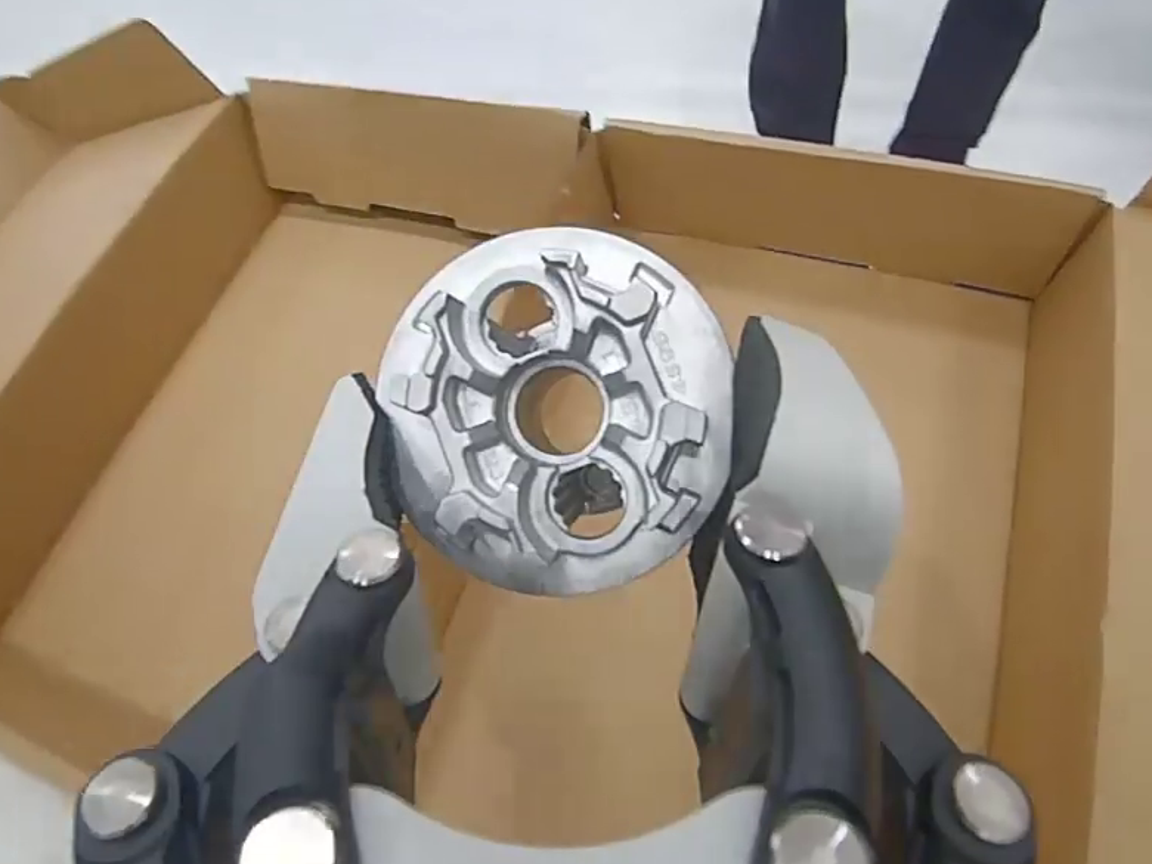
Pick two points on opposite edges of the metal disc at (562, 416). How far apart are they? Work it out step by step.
Real size: about 5.7 cm
Edges: (515, 233), (608, 589)
Apparent size = sqrt((608 - 515)^2 + (589 - 233)^2) = 368 px
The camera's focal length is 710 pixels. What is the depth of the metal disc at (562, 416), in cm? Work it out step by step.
Depth = focal length * real size / apparent size = 710 * 5.7 / 368 = 11.0 cm
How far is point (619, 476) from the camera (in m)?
0.108
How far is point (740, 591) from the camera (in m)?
0.082
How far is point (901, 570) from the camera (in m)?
0.271
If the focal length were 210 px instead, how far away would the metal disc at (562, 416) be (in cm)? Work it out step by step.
Depth = focal length * real size / apparent size = 210 * 5.7 / 368 = 3.3 cm
